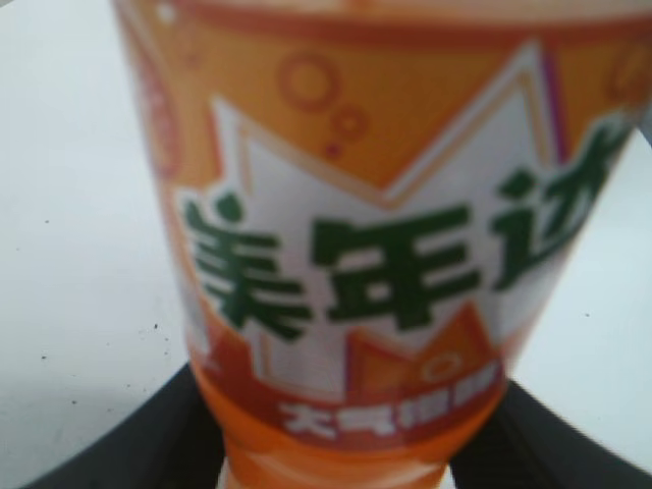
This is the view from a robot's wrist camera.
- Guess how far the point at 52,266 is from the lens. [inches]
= 9.1
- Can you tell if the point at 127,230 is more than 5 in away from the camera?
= Yes.
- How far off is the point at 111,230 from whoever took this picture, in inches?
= 9.9
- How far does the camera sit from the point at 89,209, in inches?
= 10.3
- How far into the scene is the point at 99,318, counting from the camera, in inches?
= 8.3
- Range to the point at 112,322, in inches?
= 8.2
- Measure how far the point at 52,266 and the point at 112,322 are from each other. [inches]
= 1.9
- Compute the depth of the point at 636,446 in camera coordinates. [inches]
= 7.0
